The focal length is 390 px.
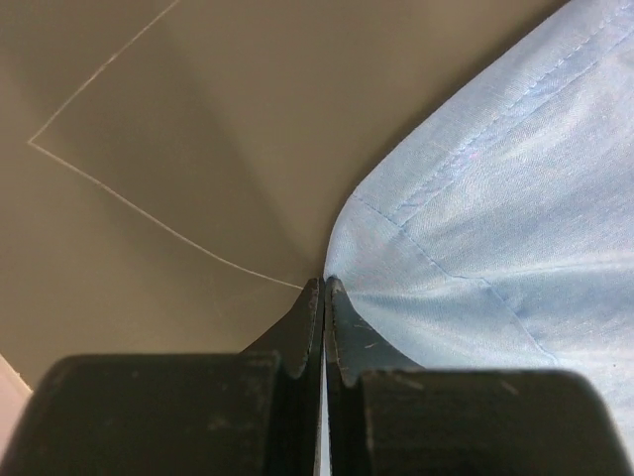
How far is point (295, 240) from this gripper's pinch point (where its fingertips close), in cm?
2.2

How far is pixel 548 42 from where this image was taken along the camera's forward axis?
10.7cm

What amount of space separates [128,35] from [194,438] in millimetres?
138

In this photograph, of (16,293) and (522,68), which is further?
(16,293)

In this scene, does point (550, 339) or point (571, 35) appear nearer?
point (571, 35)

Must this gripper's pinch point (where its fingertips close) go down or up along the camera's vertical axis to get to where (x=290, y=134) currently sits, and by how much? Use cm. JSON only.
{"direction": "up", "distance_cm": 5.4}

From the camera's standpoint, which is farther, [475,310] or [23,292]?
[23,292]

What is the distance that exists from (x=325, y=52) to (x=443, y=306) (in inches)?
3.74

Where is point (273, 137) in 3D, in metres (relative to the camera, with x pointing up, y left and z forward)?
(0.034, 0.016, 0.131)

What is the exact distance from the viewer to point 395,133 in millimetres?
125

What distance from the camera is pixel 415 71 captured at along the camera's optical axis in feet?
0.387

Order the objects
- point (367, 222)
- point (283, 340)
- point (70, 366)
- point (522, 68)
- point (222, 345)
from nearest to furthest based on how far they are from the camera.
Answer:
point (70, 366) → point (283, 340) → point (522, 68) → point (367, 222) → point (222, 345)

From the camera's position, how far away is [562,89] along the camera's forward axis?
0.111 m

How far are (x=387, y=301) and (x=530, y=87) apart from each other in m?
0.082

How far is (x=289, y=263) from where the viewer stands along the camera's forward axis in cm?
14.7

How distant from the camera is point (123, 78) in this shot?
132 millimetres

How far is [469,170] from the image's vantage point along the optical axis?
0.122 meters

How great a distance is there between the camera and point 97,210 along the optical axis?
15.1cm

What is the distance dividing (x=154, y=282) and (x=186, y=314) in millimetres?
19

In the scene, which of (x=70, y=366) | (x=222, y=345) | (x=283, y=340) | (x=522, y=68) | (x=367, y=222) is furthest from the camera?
(x=222, y=345)

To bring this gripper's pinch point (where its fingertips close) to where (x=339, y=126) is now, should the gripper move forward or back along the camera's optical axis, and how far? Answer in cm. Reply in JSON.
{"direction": "back", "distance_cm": 2.2}

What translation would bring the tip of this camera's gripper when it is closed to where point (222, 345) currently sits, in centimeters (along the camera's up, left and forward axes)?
(-2.7, 4.4, 1.6)

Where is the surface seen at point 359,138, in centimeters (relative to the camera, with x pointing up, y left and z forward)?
(3.3, -1.2, 12.7)

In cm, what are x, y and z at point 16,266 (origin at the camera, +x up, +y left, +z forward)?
(-1.2, 13.3, 16.7)

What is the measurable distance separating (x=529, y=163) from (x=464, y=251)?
34 millimetres

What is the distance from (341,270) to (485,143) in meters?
0.064

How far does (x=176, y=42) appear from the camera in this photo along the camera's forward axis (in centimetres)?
12.5
